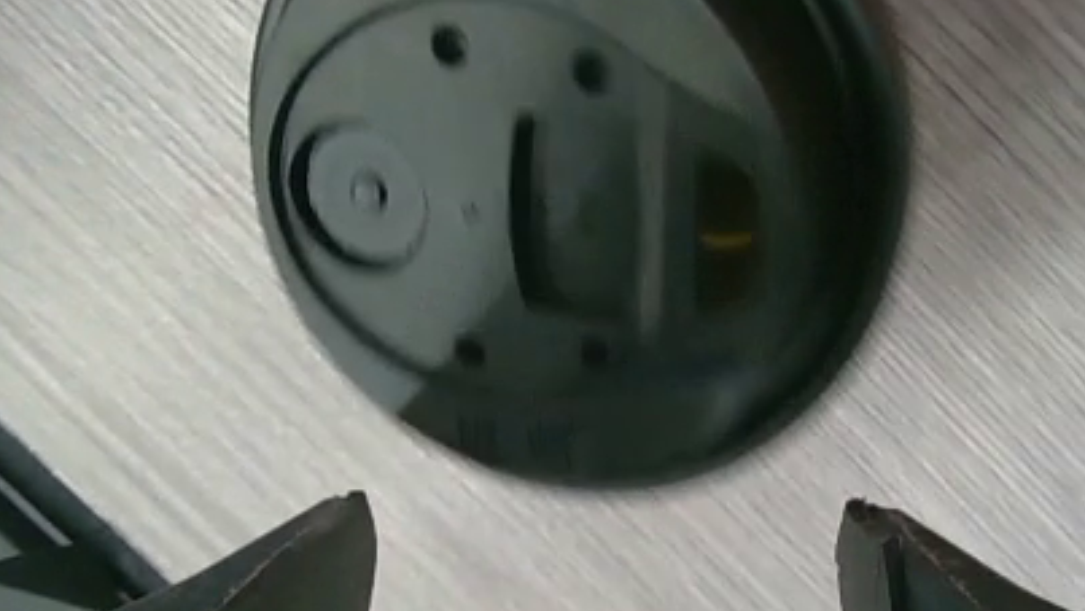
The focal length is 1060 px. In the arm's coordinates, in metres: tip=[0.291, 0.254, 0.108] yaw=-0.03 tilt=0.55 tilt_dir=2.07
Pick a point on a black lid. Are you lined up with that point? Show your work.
Black lid: pixel (582, 119)
Spot straight below the gripper: (741, 322)
Gap right in the picture ≈ 0.001 m
Gap up in the picture ≈ 0.058 m
Picture right, in the arm's axes = (cos(yaw), sin(yaw)) = (cos(-0.03), sin(-0.03)) = (1.000, -0.030)
Picture up, in the arm's axes = (-sin(yaw), cos(yaw)) = (0.030, 1.000)
Move = gap right × picture right + gap up × picture up = 0.001 × (1.000, -0.030) + 0.058 × (0.030, 1.000) = (0.003, 0.058) m
New position = tip + move = (0.291, 0.254) + (0.003, 0.058) = (0.294, 0.312) m
Distance to move = √(0.003² + 0.058²) = 0.058 m
Lined up (within 0.02 m)? 0.058 ≥ 0.02, so no
